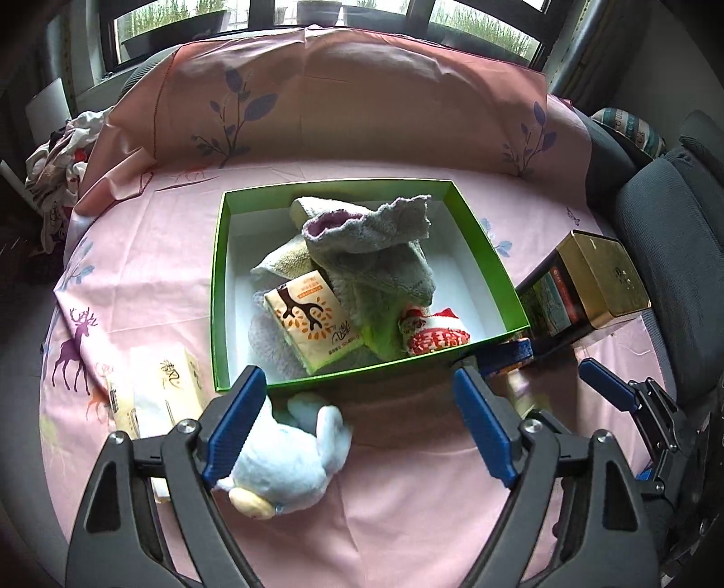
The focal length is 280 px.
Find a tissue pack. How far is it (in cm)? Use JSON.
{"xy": [312, 317], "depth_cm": 21.0}
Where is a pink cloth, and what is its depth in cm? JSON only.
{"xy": [407, 519], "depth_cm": 18.4}
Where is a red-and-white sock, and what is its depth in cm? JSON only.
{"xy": [435, 332], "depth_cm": 23.1}
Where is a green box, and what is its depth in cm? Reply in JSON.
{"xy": [489, 266], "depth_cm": 27.3}
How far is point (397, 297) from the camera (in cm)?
23.7
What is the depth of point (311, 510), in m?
0.179
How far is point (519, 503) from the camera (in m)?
0.044
